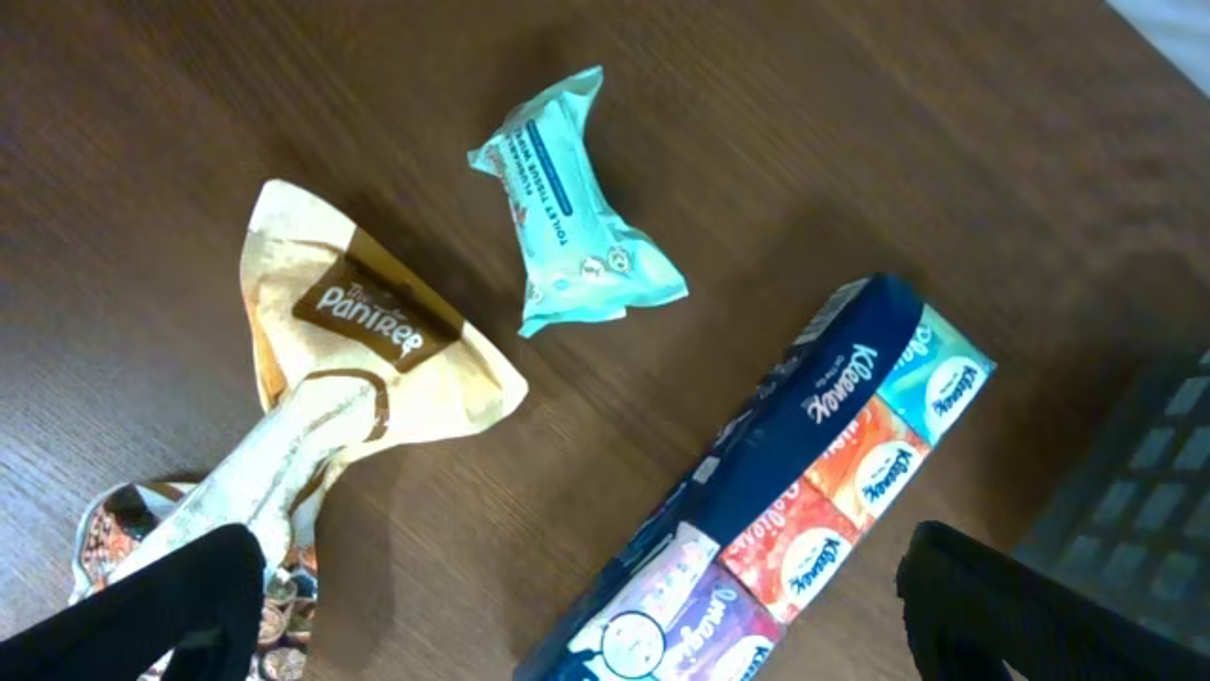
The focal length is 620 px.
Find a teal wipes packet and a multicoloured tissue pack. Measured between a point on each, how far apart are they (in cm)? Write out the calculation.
Teal wipes packet: at (598, 271), depth ≈ 28.4 cm
Multicoloured tissue pack: at (732, 557), depth ≈ 26.6 cm
Gap in the image plane ≈ 13.9 cm
Depth gap = 28.4 - 26.6 = 1.8 cm
Straight-line distance = √(gap in the image plane² + depth gap²) = √(13.9² + 1.8²) = 14.0 cm
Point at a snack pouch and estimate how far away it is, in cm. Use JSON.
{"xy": [384, 377], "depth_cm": 27.1}
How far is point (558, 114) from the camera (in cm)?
28.4
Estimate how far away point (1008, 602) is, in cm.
7.0
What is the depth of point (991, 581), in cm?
7.3
